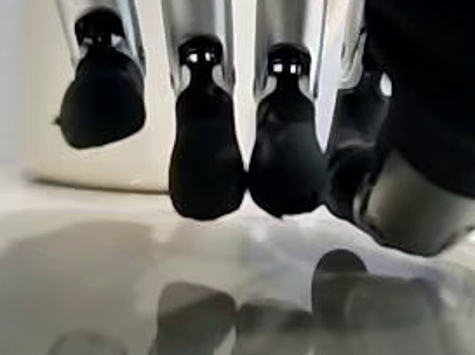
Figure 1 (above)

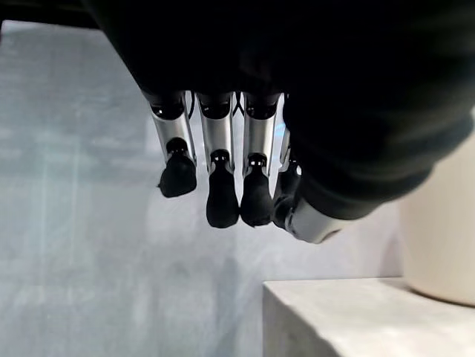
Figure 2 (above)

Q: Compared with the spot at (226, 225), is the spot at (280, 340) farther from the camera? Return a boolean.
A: true
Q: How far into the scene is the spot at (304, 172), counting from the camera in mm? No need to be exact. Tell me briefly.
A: The spot at (304, 172) sits about 72 millimetres away.
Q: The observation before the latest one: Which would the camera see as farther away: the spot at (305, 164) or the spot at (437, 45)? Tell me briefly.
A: The spot at (305, 164), I'd say.
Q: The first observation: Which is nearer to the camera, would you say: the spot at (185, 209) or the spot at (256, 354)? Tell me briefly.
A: It's the spot at (256, 354).
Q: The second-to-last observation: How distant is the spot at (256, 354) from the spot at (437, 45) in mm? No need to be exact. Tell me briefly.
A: Around 62 millimetres, point to point.
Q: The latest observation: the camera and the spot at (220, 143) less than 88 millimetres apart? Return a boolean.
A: false
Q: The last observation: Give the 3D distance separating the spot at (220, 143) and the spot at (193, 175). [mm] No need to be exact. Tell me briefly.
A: Straight line: 23 millimetres.
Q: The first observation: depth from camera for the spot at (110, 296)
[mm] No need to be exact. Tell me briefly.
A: About 123 millimetres.
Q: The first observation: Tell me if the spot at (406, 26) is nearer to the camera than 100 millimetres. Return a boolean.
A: true
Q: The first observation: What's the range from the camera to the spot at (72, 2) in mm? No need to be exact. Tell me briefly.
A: That's 130 millimetres.
